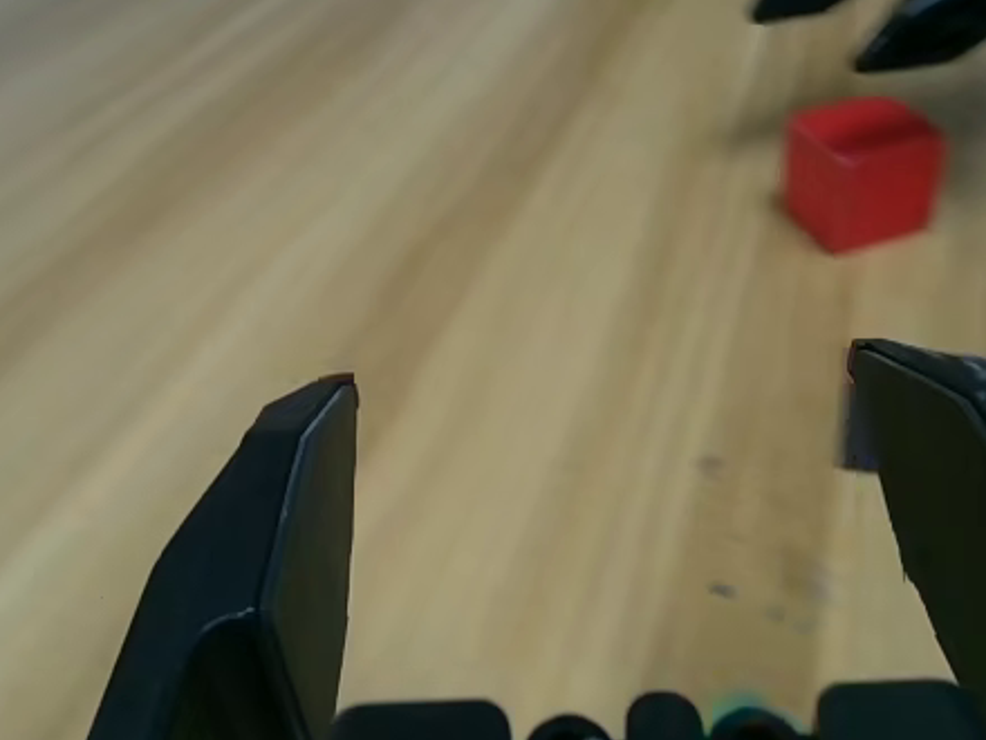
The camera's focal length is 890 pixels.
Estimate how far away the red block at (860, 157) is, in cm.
32.1
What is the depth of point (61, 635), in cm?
23.2
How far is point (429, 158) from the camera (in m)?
0.419
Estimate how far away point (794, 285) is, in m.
0.308
